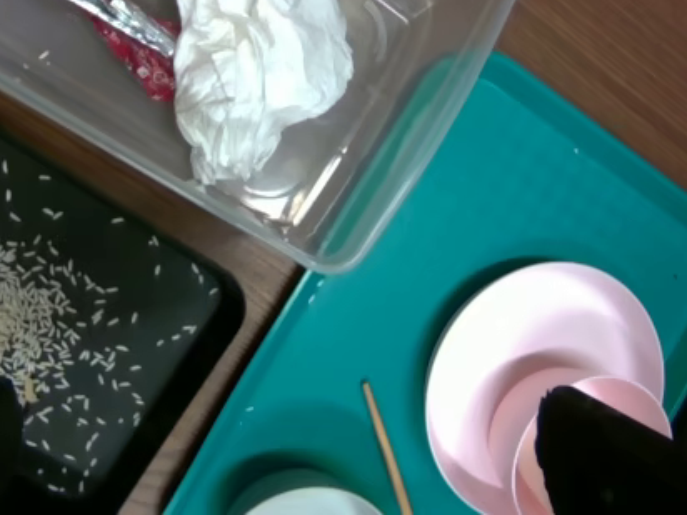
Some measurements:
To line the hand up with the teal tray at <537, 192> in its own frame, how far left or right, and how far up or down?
right by 18.3 cm, down by 8.2 cm
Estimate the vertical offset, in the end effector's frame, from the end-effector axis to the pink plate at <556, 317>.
down by 16.2 cm
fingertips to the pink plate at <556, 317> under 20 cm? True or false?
false
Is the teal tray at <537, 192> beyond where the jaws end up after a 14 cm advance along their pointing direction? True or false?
true
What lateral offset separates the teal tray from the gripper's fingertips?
right by 18.3 cm
